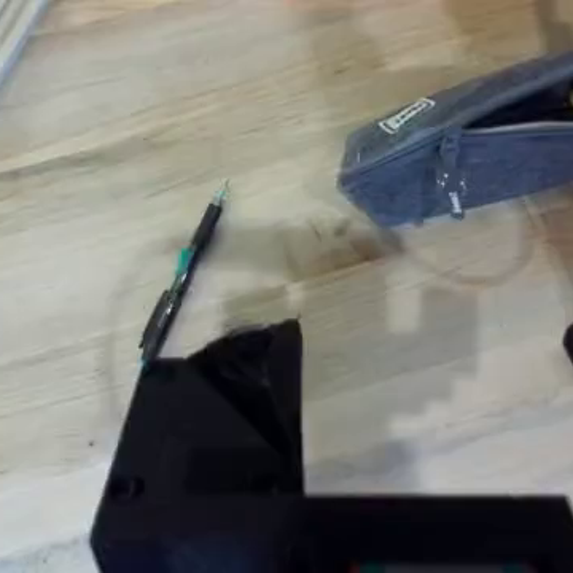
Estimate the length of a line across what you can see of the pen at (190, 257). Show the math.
Real size ~ 15.1 cm
Edge pixels: (140, 366), (225, 183)
Size in pixels = sqrt((225 - 140)**2 + (366 - 183)**2) = 202 px
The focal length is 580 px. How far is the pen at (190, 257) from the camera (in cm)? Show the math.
Depth = focal length * real size / size in pixels = 580 * 15.1 / 202 = 43.4 cm
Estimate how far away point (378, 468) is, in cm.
44.5
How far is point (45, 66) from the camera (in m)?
0.43
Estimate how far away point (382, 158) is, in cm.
37.2
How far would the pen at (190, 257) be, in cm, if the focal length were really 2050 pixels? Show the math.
Depth = focal length * real size / size in pixels = 2050 * 15.1 / 202 = 153.2 cm
